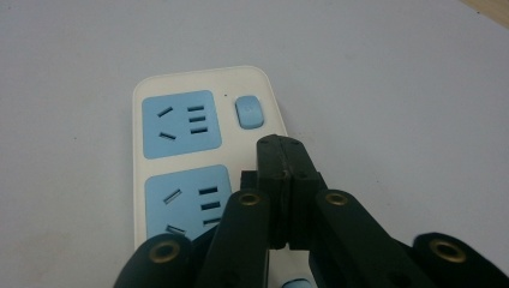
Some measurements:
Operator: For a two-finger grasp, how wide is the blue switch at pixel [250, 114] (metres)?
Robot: 0.011 m.
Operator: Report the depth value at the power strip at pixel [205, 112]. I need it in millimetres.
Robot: 124 mm.
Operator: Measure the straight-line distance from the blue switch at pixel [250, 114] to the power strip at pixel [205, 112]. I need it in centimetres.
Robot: 2.1 cm.
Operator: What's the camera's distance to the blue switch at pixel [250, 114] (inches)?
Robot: 4.9 in.
